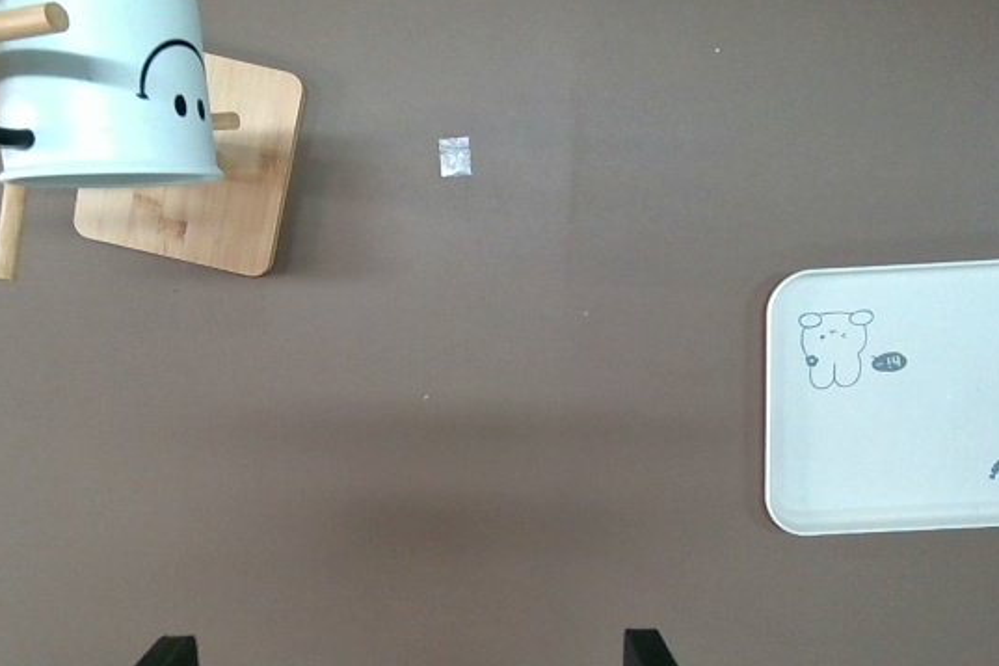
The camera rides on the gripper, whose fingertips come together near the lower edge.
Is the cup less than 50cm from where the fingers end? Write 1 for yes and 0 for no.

1

